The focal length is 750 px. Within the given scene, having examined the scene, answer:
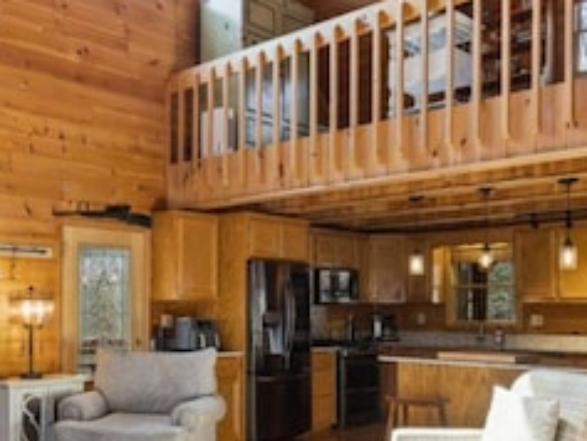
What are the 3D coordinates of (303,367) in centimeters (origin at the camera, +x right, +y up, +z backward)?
(7, -143, -716)

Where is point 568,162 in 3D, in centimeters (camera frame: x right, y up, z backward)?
(170, 33, -519)

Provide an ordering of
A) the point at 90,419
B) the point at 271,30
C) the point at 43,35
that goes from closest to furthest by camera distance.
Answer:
the point at 90,419 < the point at 43,35 < the point at 271,30

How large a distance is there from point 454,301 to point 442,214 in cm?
134

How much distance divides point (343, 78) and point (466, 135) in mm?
3048

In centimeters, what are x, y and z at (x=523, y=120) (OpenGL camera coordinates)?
(128, 55, -468)

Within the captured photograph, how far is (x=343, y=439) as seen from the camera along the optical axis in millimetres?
7091

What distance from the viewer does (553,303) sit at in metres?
8.52

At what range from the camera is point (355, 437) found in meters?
7.25

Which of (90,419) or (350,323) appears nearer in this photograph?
(90,419)

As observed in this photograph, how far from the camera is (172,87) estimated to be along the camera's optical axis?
6.79m

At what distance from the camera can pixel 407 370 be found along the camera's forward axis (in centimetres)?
596

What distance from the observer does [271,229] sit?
7.08 metres

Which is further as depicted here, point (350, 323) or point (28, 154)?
point (350, 323)

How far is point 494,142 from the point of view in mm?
4762

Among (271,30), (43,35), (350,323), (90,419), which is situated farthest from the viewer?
(350,323)

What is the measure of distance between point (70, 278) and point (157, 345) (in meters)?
1.05

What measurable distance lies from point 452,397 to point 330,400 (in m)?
2.25

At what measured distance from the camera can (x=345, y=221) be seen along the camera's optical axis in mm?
8235

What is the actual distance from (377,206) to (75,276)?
2.89 metres

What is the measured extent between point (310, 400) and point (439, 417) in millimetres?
1815

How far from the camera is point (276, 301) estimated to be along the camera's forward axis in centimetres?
691

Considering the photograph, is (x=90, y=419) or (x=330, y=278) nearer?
(x=90, y=419)
